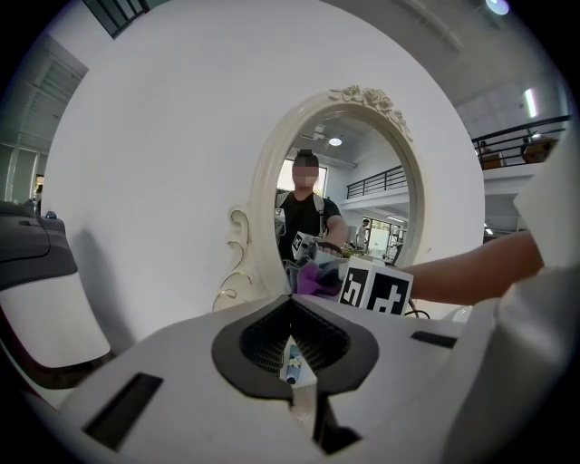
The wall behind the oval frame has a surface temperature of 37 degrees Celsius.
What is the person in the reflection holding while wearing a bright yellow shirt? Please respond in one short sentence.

The shirt of the person in the reflection is black, not bright yellow.

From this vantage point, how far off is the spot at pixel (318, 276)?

28.8 centimetres

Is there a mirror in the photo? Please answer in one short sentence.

Yes, there is a mirror in the photo.

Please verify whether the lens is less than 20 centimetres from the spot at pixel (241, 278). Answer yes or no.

no

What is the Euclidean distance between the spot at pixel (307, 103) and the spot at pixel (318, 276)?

40.3 centimetres

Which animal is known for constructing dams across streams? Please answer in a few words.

The beaver

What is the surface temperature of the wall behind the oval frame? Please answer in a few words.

37 degrees Celsius

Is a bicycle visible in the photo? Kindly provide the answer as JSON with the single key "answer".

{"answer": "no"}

